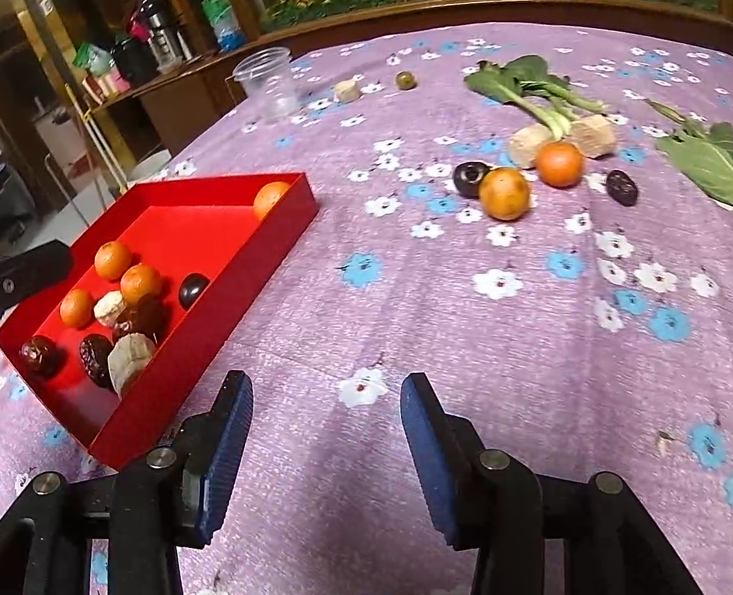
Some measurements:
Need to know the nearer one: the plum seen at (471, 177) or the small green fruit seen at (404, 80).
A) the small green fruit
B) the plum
B
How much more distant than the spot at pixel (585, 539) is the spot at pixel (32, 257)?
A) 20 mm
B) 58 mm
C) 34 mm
B
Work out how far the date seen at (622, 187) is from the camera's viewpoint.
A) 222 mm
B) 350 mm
A
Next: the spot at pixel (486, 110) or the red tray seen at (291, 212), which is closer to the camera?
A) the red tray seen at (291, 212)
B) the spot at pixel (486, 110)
A
